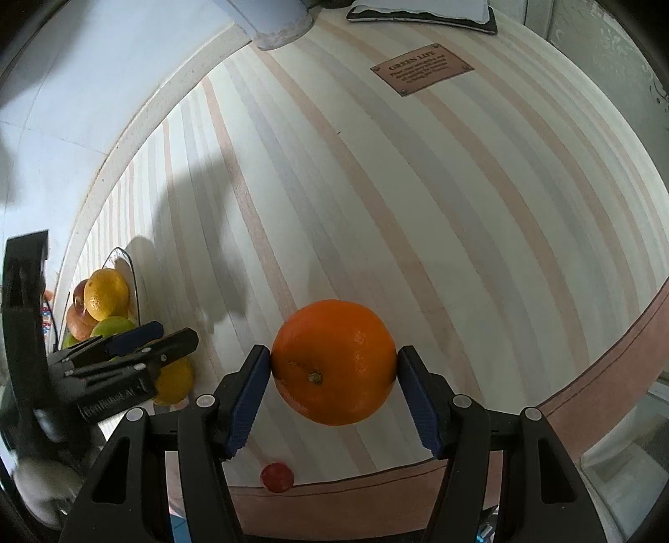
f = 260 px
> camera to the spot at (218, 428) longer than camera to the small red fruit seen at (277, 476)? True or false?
false
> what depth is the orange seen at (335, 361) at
Roughly 9.6 centimetres from the viewpoint.
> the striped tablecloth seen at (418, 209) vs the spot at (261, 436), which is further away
The spot at (261, 436), it's more distant.
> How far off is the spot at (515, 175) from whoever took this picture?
Roughly 12.0 centimetres from the viewpoint.
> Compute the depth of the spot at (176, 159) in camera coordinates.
About 23.2 centimetres from the camera.
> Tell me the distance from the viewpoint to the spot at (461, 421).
About 6.2 centimetres.
